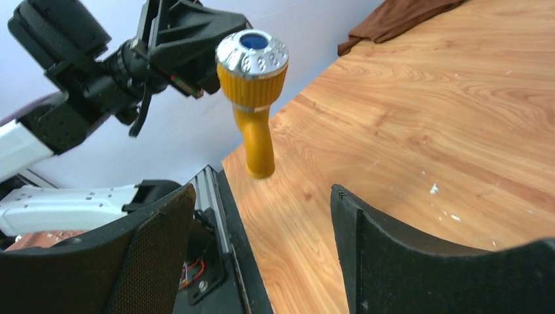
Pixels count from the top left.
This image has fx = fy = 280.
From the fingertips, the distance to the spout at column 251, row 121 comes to 2 inches.
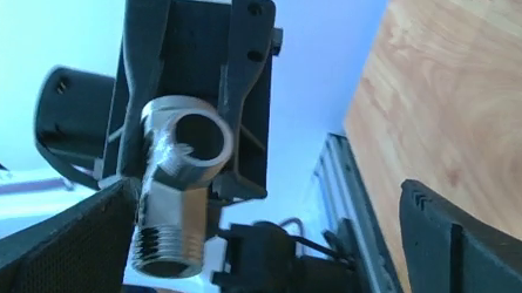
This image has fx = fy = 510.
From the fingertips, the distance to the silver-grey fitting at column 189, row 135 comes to 1 inch.
